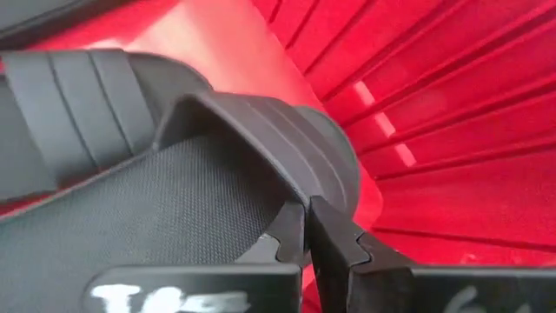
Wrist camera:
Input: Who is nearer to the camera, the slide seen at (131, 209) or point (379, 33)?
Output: slide seen at (131, 209)
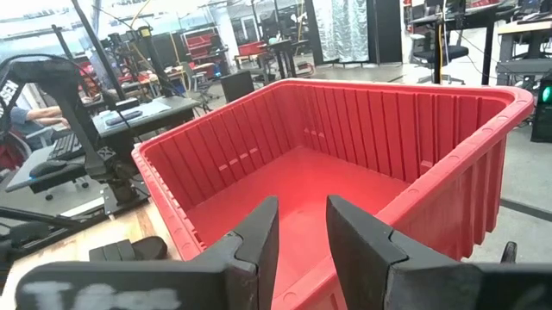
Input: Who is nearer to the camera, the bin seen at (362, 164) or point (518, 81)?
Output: bin seen at (362, 164)
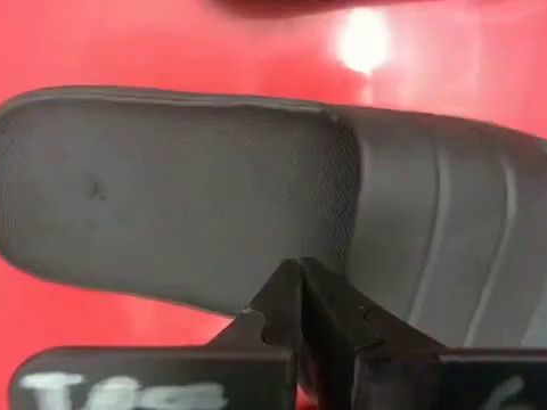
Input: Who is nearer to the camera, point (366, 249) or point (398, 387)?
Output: point (398, 387)
